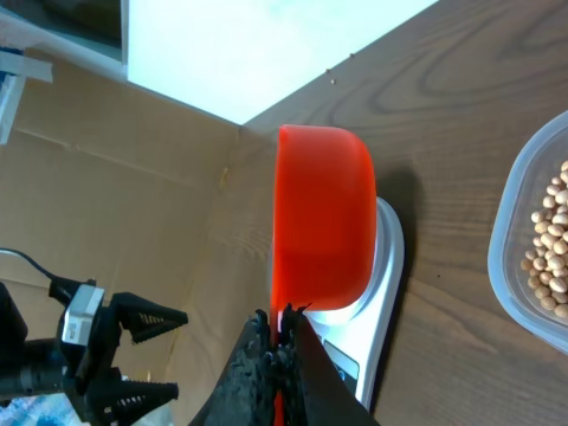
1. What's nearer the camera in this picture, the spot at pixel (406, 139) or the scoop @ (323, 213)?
The scoop @ (323, 213).
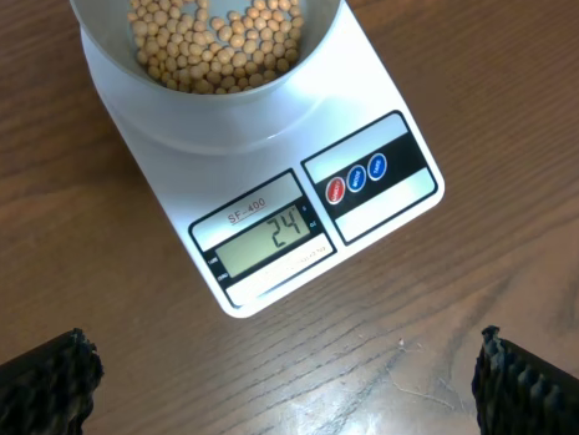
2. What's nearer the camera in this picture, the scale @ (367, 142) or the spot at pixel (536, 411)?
The spot at pixel (536, 411).
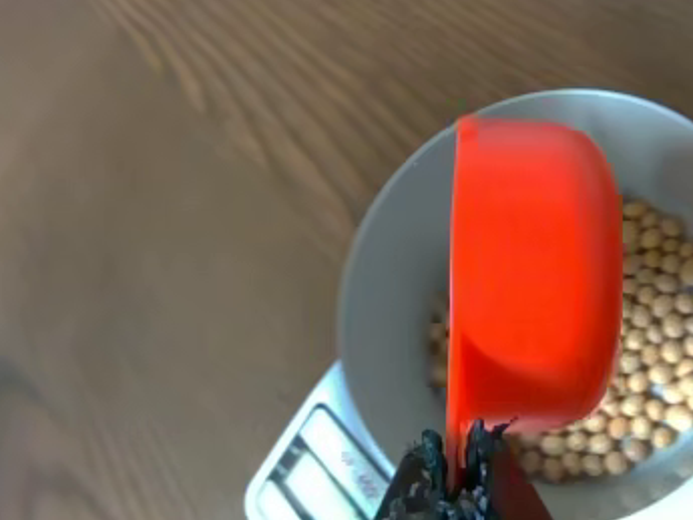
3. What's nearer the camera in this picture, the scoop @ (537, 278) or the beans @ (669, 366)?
The scoop.
